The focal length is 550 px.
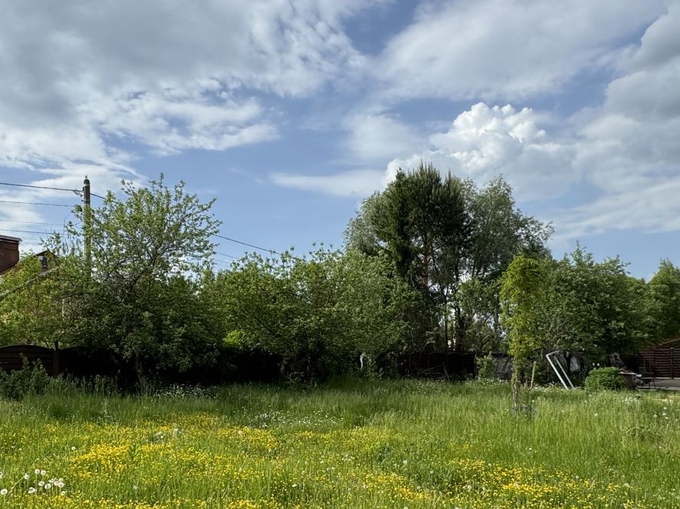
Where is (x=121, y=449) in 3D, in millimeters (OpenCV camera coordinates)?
(-2907, 2603, 6573)

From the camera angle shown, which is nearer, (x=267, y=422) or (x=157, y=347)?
(x=267, y=422)

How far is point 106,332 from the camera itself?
14.7m

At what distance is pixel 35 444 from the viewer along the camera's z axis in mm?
6861

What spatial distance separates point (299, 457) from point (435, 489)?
1.90m

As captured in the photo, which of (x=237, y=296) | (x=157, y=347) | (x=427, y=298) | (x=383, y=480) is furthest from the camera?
(x=427, y=298)

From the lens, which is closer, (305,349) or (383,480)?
(383,480)

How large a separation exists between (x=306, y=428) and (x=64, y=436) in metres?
4.35

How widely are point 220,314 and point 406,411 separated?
7.28 meters

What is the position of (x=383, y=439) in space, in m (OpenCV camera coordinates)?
(0.61, 2.98, 8.47)

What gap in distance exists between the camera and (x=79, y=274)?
14598 millimetres

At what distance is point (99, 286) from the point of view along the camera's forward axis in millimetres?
14809

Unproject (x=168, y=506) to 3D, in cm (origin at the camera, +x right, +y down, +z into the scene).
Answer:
(-155, 229, 445)

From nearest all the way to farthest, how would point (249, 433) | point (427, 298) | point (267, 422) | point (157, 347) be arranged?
point (249, 433), point (267, 422), point (157, 347), point (427, 298)

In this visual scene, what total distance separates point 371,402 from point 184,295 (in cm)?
646

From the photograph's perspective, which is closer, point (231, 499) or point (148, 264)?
point (231, 499)

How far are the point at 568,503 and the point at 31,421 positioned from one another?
8.23 meters

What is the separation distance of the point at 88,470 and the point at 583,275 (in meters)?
30.7

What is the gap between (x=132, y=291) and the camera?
50.6ft

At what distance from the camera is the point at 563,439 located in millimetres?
8715

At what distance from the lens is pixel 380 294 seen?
22.6m

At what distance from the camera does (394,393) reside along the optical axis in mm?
15949

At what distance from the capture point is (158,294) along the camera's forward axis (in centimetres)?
1558
